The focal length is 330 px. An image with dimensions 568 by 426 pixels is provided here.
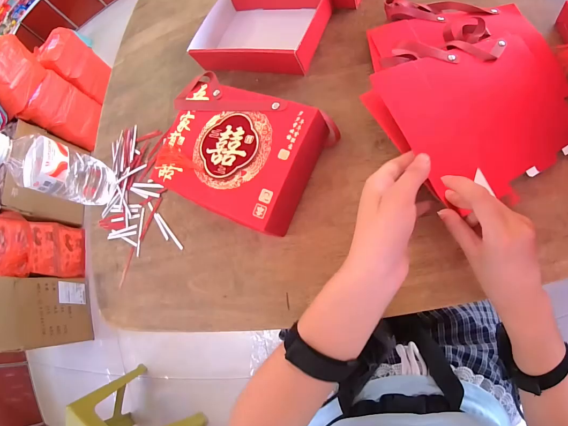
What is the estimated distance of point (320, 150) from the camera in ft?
1.198

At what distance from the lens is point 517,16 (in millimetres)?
313

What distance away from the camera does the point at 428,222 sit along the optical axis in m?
0.312

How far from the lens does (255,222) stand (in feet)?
1.046

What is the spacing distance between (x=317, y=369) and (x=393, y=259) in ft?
0.359

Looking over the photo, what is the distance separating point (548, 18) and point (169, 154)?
0.564 m

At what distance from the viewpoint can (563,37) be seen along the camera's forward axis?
288 millimetres

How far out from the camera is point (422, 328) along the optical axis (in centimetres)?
40.2

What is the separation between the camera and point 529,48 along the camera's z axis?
293 millimetres

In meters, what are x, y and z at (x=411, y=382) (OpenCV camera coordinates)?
(0.143, 0.206, 0.337)

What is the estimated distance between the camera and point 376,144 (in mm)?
352

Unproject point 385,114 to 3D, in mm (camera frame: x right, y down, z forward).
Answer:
(97, -98, 303)

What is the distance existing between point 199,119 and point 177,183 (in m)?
0.078

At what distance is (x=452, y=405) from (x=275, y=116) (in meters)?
0.380

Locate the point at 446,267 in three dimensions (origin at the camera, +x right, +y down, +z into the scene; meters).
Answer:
(0.162, 0.056, 0.300)

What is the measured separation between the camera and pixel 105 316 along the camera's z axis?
446mm

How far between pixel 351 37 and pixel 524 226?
335 millimetres
